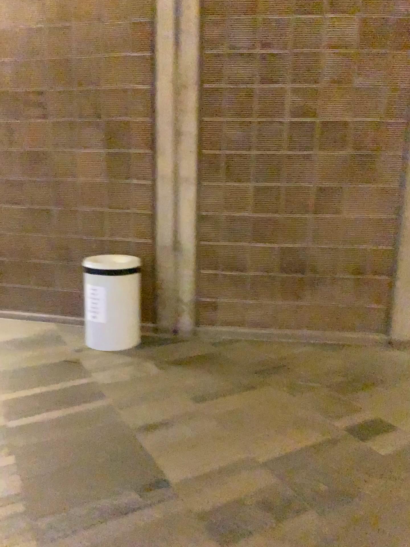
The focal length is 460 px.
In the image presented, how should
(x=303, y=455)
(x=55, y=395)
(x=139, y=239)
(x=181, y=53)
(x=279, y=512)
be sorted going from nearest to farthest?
(x=279, y=512), (x=303, y=455), (x=55, y=395), (x=181, y=53), (x=139, y=239)

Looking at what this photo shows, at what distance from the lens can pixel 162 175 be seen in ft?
12.5

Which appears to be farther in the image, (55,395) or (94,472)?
(55,395)

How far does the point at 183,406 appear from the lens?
2.76 m

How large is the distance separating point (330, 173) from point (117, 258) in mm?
1900

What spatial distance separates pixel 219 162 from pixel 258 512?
105 inches

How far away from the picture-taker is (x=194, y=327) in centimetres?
406

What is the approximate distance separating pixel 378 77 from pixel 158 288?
8.14 ft

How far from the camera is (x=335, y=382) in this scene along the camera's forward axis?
3.12 m

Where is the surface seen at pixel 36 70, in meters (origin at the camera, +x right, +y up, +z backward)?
(-1.43, 1.68, -3.88)

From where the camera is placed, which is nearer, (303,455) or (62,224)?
(303,455)

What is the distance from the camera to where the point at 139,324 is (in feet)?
13.1

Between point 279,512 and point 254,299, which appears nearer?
point 279,512

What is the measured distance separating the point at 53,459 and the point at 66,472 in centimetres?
13

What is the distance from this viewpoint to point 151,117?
3.73 m

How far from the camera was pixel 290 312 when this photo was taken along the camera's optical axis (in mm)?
3998

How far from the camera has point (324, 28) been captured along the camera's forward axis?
3.53 m

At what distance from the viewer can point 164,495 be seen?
6.49 feet

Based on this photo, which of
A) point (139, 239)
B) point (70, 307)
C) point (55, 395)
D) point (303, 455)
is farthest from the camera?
point (70, 307)

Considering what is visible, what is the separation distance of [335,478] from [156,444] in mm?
895

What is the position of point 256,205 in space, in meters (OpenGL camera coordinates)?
(0.44, 0.53, -3.84)

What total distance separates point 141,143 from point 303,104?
1359 mm

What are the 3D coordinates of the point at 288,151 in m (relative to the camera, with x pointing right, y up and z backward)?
(0.69, 0.95, -3.74)
